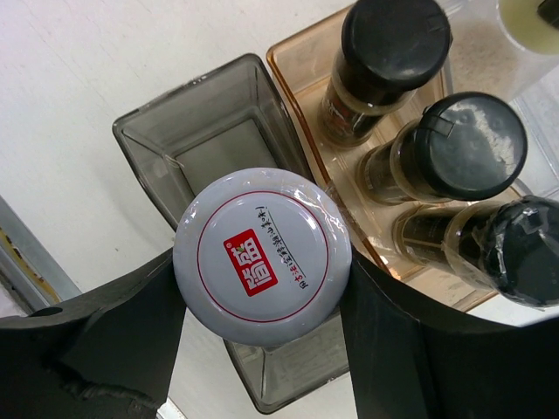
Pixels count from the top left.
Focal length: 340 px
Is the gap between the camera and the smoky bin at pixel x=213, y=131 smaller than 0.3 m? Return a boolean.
True
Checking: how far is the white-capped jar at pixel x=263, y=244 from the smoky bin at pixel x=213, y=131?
0.134 m
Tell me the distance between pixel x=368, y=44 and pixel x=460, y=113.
0.042 m
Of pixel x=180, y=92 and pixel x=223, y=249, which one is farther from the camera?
Pixel x=180, y=92
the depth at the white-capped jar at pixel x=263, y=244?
0.115 m
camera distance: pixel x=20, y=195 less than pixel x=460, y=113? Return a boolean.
False
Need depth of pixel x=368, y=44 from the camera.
0.123 m
